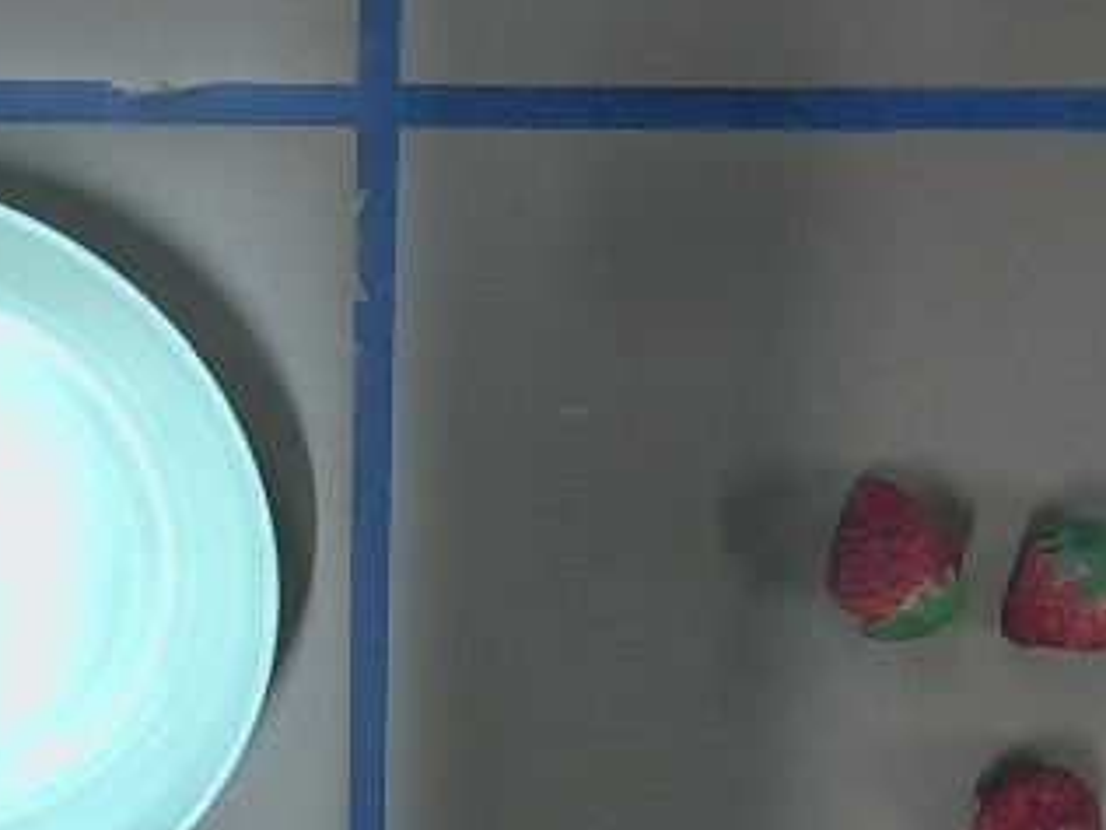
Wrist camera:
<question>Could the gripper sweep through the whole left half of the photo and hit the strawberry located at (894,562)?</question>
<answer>No.</answer>
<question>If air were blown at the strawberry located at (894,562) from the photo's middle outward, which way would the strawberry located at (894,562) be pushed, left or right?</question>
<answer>Right.</answer>
